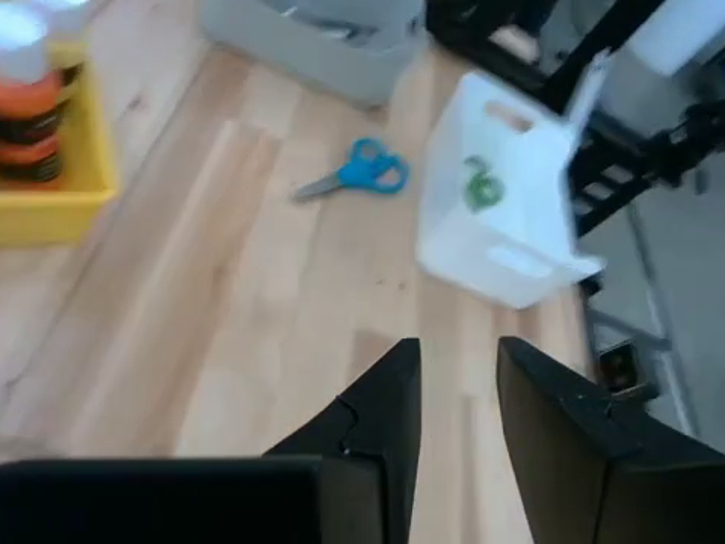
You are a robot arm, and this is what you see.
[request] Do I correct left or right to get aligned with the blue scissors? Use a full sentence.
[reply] To center on the blue scissors, the arm must translate left.
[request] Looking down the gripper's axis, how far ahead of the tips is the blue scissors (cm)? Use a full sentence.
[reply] Depth-wise, along the approach, the blue scissors lies in front of the fingers by 33.8 cm.
